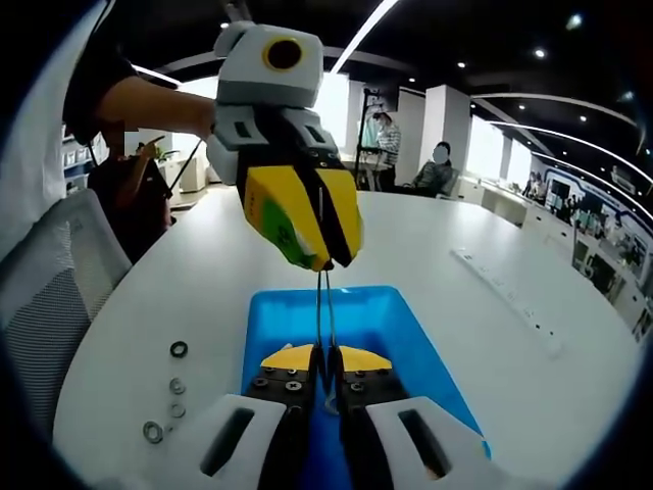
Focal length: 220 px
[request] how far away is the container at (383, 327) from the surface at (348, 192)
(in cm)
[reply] 13.6cm.
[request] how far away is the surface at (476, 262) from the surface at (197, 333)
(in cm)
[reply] 45.1cm.
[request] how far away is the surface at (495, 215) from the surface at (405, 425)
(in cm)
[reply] 102.6cm.
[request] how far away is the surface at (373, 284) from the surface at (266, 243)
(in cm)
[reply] 18.5cm.
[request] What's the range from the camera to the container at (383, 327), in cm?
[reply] 18.4cm.
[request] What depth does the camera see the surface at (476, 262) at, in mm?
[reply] 342mm.
